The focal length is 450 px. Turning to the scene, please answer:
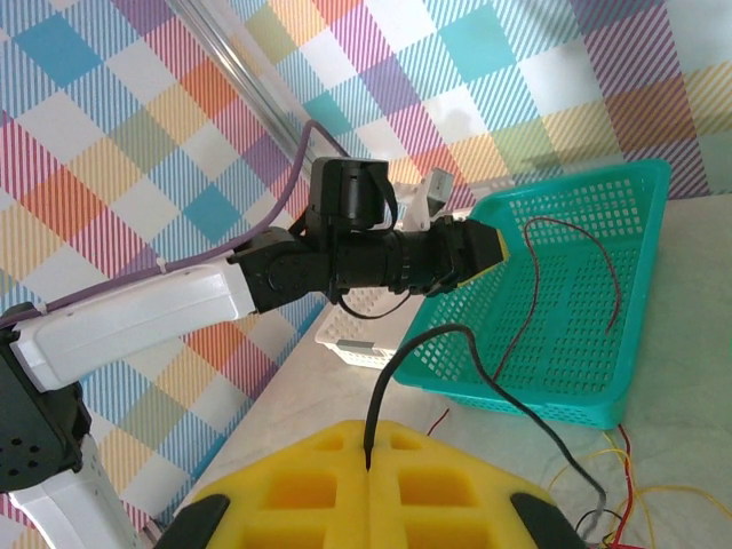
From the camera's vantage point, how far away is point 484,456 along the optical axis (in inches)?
20.02

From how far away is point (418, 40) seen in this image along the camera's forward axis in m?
0.668

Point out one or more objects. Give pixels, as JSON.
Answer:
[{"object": "black cable", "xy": [446, 329]}]

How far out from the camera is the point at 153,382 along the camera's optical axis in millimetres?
795

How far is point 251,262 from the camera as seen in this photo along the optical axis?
37.5 cm

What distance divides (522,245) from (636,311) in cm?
31.4

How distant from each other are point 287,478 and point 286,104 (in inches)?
37.39

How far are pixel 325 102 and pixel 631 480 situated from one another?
763 millimetres

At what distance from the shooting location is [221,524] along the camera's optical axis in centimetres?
5.7

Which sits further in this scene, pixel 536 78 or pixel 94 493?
pixel 536 78

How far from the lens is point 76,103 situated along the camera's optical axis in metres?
0.726

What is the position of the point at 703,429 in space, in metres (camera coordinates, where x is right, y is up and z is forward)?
(0.310, -0.139, 0.402)

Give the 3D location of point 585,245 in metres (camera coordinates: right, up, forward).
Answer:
(0.323, 0.044, 0.644)

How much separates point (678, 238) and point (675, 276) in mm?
67

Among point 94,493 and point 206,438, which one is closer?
point 94,493

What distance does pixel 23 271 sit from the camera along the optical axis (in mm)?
676

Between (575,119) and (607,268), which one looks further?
(575,119)

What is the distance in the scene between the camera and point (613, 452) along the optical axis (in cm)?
43.2
